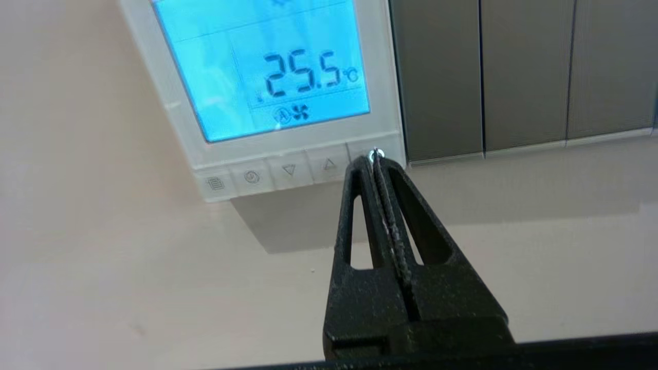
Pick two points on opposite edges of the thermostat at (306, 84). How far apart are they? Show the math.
Actual size ≈ 8.3 cm
Edge pixels: (161, 101), (396, 75)
Size in pixels = √((396 − 161)² + (101 − 75)²) = 236 px
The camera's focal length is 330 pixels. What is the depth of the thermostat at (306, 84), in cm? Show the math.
Distance = focal length × actual size / size in pixels = 330 × 8.3 / 236 = 11.6 cm
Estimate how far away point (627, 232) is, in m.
0.154
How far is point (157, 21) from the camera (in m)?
0.106
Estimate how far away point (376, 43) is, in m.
0.107
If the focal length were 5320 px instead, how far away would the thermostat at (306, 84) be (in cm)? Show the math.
Distance = focal length × actual size / size in pixels = 5320 × 8.3 / 236 = 187.1 cm
